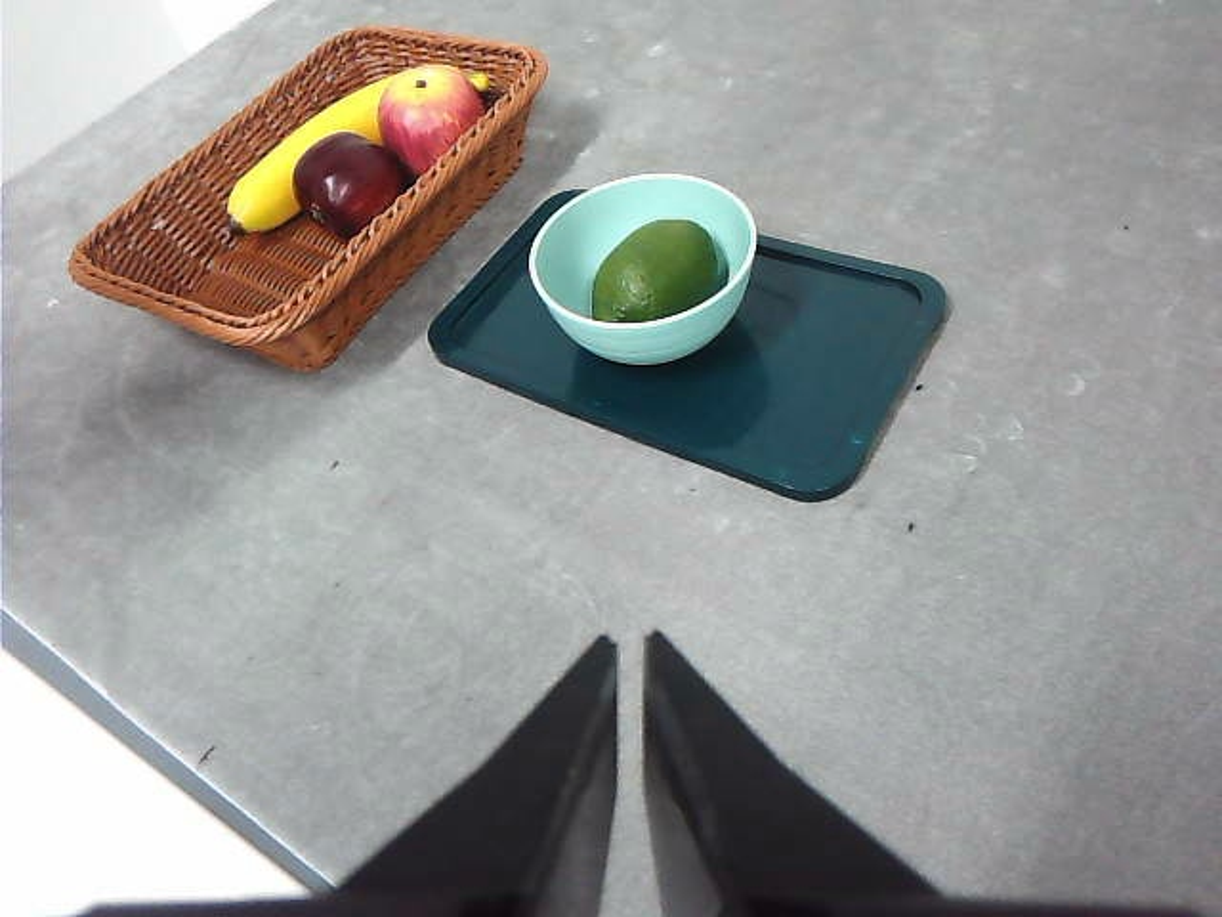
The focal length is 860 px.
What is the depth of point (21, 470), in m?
0.51
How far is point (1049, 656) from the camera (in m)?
0.35
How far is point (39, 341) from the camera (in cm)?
58.1
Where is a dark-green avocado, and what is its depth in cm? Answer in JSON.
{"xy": [657, 270], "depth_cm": 44.4}
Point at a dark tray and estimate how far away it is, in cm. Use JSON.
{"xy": [821, 362], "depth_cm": 46.0}
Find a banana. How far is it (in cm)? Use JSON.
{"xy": [289, 163], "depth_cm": 57.0}
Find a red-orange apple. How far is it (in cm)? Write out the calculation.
Pixel: (430, 113)
Edge pixels: (389, 148), (463, 73)
Apparent size = sqrt((463 - 389)^2 + (148 - 73)^2) = 105 px
True size: about 6.9 cm
Depth = focal length * true size / apparent size = 860 * 6.9 / 105 = 56.5 cm
